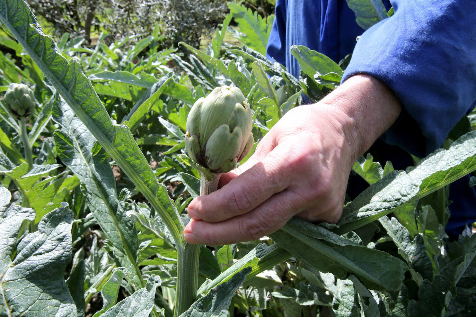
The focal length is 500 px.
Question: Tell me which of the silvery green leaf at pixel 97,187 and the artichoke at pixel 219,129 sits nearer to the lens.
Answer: artichoke

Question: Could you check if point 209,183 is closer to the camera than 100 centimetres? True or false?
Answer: true

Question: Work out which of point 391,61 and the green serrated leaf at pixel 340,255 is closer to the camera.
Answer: green serrated leaf at pixel 340,255

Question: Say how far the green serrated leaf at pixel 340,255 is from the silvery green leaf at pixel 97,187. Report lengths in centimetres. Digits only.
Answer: 29.7

